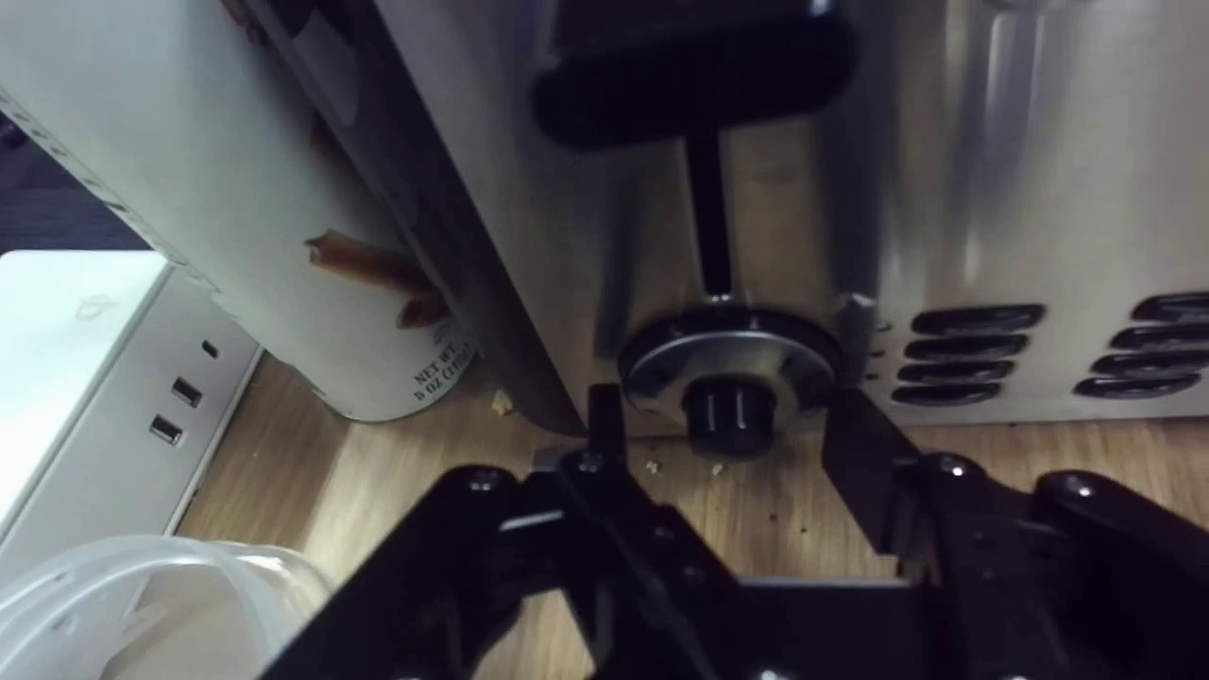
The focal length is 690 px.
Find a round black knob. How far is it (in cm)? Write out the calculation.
Position in the image: (728, 404)
Edges: (687, 418), (773, 418)
Apparent size = 773 - 687 = 86 px
Actual size ~ 1.9 cm
Depth = focal length * actual size / apparent size = 690 * 1.9 / 86 = 15.2 cm
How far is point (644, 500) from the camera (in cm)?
10.7
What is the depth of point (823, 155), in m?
0.108
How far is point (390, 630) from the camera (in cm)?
8.4
